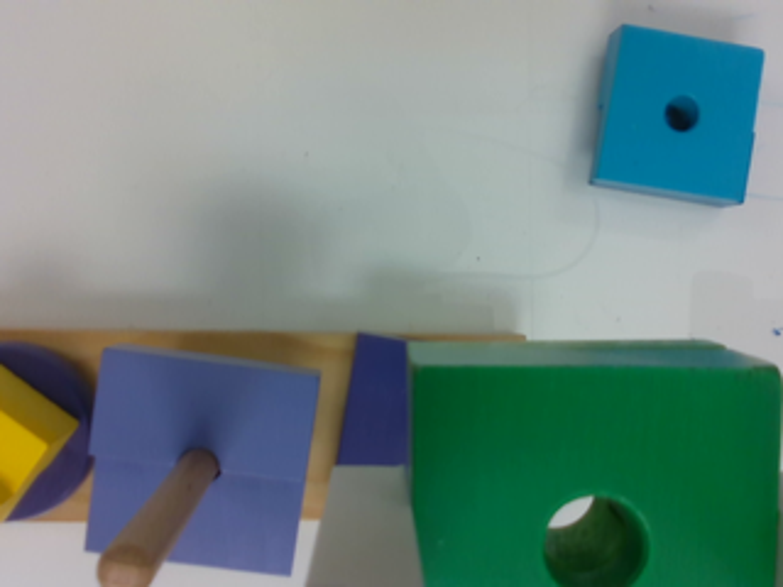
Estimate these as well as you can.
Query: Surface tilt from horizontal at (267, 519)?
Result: about 10 degrees
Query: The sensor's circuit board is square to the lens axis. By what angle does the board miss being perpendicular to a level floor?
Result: about 87 degrees
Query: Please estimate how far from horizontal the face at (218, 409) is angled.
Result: about 4 degrees
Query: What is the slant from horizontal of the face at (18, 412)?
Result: about 77 degrees
